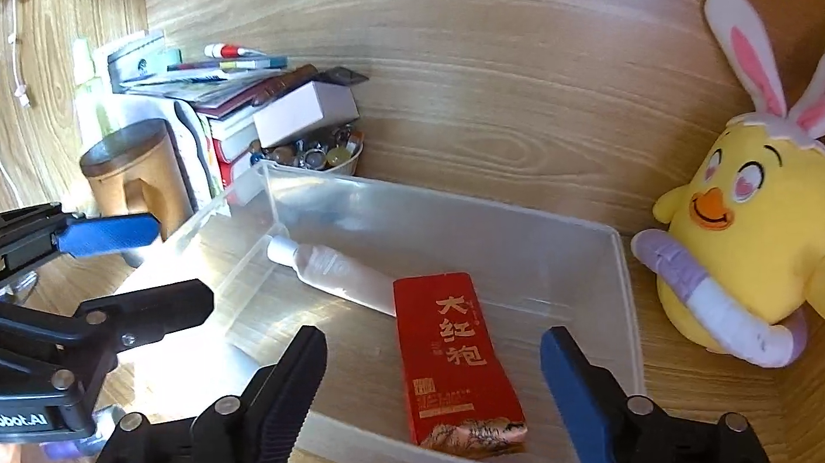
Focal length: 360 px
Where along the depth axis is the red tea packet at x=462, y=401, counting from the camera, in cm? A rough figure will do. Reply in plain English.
The red tea packet at x=462, y=401 is at a depth of 17 cm.

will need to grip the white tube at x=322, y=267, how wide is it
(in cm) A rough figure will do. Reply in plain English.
For the white tube at x=322, y=267, the width is 3 cm.

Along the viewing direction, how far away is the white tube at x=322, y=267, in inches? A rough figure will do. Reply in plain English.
The estimated depth of the white tube at x=322, y=267 from the camera is 10 in.

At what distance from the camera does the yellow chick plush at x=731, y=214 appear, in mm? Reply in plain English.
The yellow chick plush at x=731, y=214 is at a depth of 168 mm.

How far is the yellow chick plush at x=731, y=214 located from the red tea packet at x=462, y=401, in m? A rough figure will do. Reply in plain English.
The actual distance between the yellow chick plush at x=731, y=214 and the red tea packet at x=462, y=401 is close to 0.20 m.

